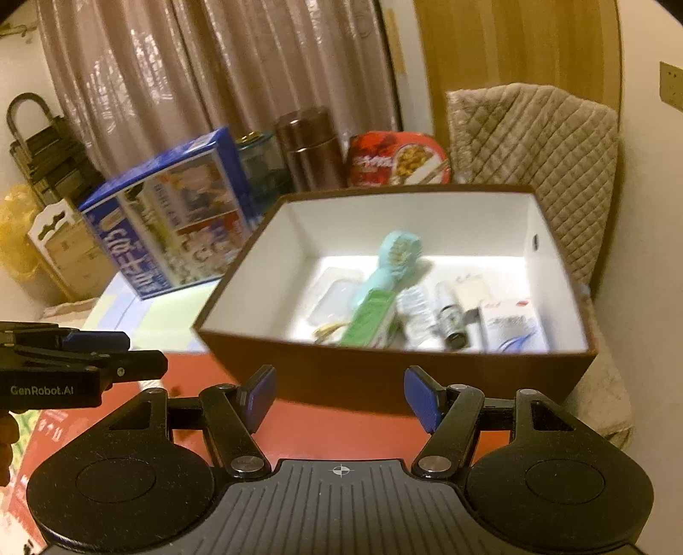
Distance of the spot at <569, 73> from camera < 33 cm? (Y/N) N
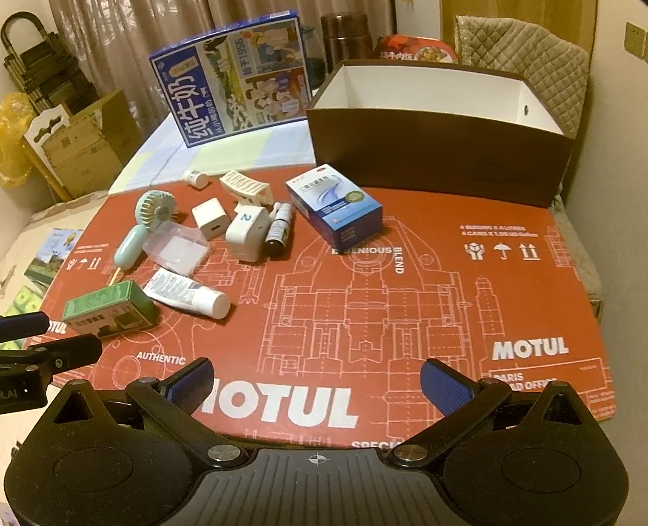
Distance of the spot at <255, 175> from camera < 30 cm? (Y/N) N
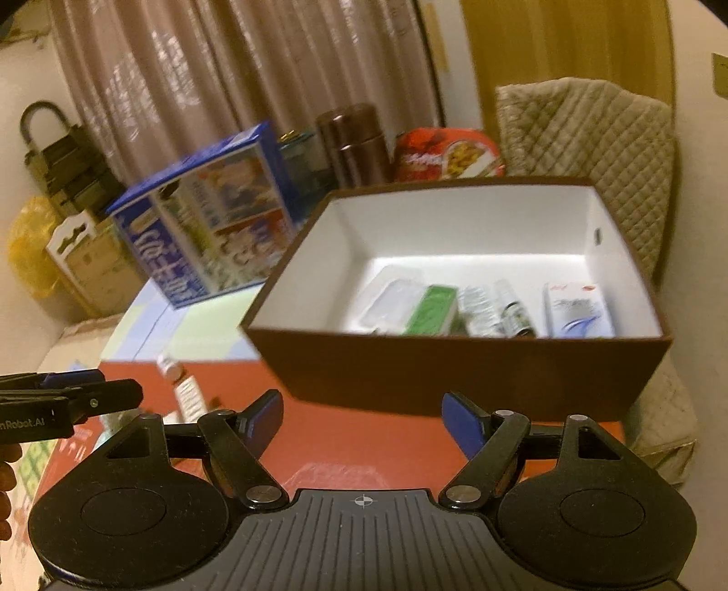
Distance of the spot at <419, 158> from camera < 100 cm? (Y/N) Y
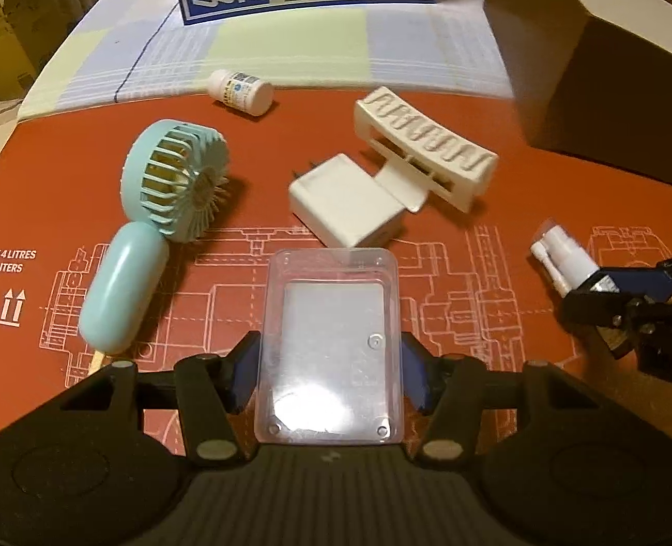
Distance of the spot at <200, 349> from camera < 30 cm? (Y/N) Y
